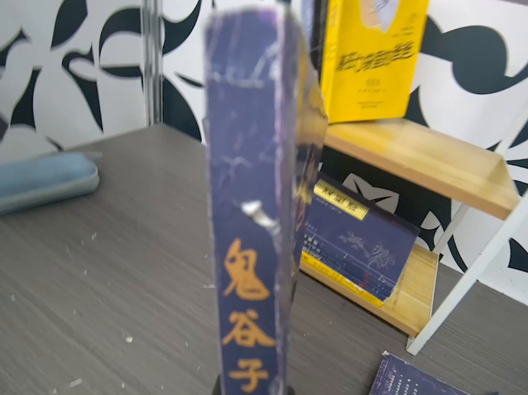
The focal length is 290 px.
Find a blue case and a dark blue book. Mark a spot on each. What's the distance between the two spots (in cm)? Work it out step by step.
Blue case: pixel (24, 183), depth ≈ 41.7 cm
Dark blue book: pixel (248, 200), depth ≈ 4.6 cm
Gap in the image plane ≈ 35.2 cm
Depth gap = 41.7 - 4.6 = 37.1 cm
Total distance = √(gap in the image plane² + depth gap²) = √(35.2² + 37.1²) = 51.1 cm
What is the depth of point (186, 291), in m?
0.38
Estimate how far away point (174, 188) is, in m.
0.55
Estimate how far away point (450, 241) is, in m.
0.57
